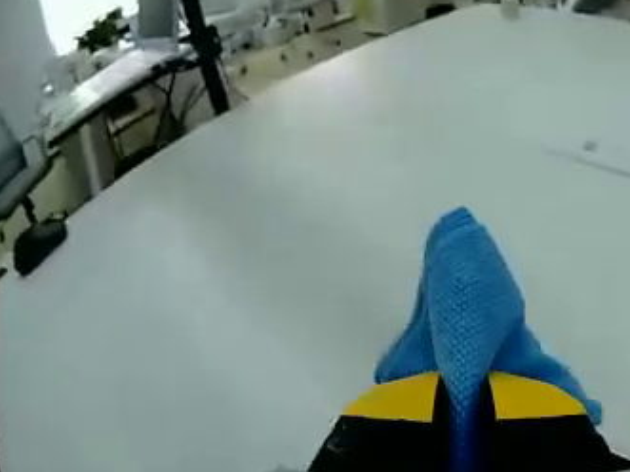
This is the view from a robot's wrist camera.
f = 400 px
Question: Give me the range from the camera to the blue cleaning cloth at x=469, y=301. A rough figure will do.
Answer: 5 in

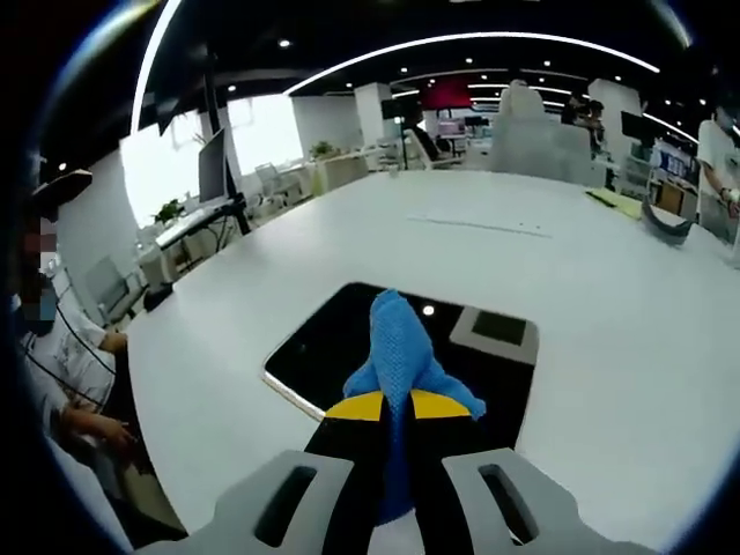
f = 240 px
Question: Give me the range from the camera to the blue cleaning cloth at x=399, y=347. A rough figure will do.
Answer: 5 in

